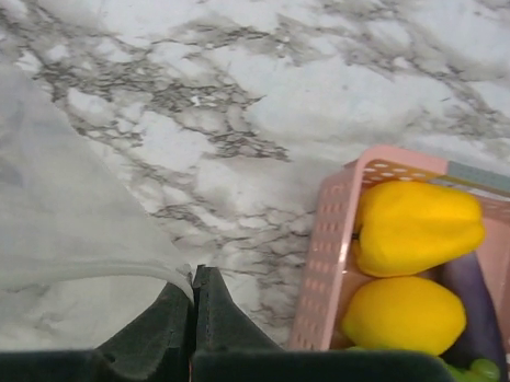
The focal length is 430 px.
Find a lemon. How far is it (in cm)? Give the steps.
Position in the image: (410, 312)
Edges: (348, 307), (465, 320)
Size in pixels = sqrt((465 - 348)^2 + (320 - 307)^2) = 118 px
Actual size: about 8.5 cm
Depth = focal length * actual size / size in pixels = 430 * 8.5 / 118 = 31.0 cm
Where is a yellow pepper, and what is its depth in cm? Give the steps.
Position in the image: (416, 227)
Edges: (418, 182), (418, 273)
Size in pixels = 273 - 182 = 91 px
Actual size: about 6.6 cm
Depth = focal length * actual size / size in pixels = 430 * 6.6 / 91 = 31.2 cm
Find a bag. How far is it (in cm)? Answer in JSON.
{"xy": [9, 243], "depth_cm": 32.0}
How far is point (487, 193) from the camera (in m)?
0.335
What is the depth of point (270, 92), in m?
0.360
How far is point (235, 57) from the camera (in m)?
0.356
